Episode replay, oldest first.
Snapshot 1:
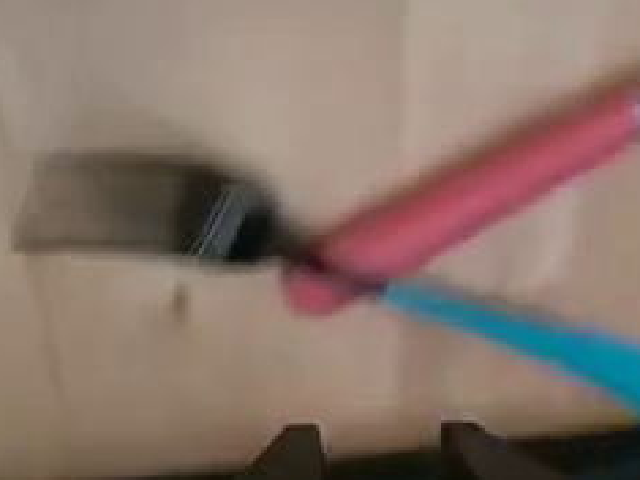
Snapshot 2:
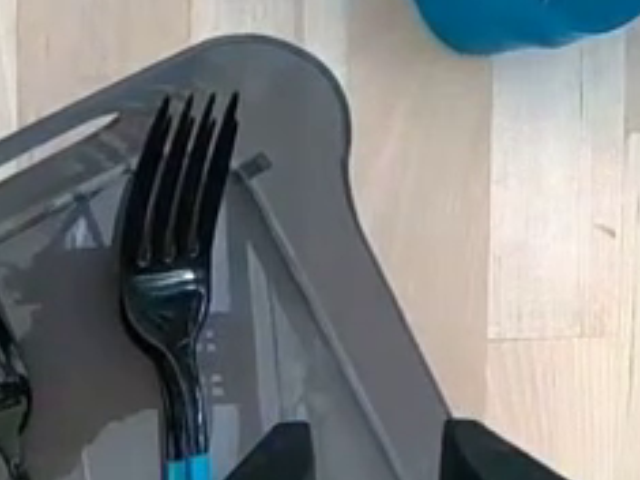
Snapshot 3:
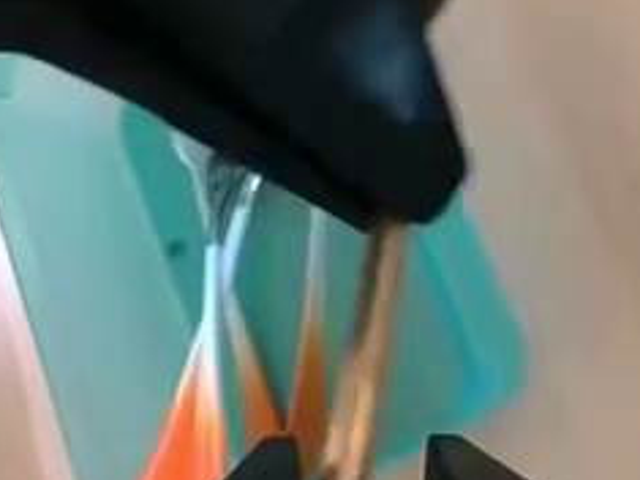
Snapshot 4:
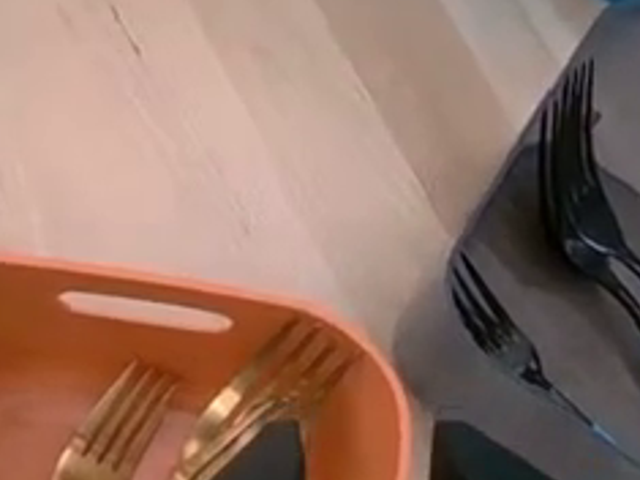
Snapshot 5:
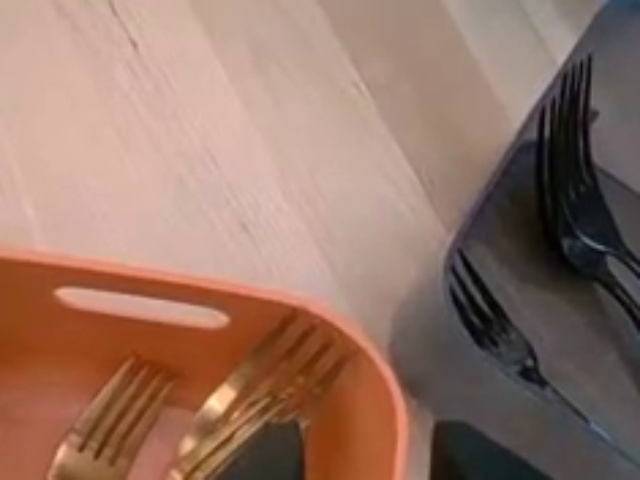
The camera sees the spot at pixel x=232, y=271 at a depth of 314 millimeters.
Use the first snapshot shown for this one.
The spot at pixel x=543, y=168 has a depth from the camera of 221 millimeters.
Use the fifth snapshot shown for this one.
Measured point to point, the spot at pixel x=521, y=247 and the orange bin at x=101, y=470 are 173 millimeters apart.
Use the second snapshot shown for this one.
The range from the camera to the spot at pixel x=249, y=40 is 262 millimeters.
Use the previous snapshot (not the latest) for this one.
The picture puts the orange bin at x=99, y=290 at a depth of 230 millimeters.
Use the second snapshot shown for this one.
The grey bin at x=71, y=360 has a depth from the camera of 245 millimeters.
